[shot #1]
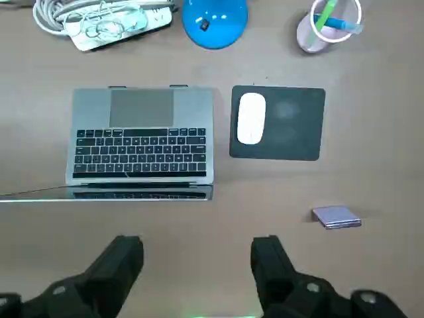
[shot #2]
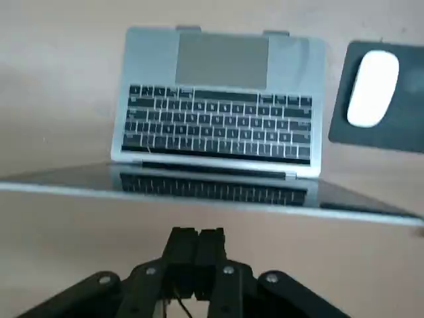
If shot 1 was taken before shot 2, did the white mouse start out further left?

Yes.

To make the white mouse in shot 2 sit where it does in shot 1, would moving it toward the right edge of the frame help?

No.

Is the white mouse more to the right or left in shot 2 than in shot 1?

Right.

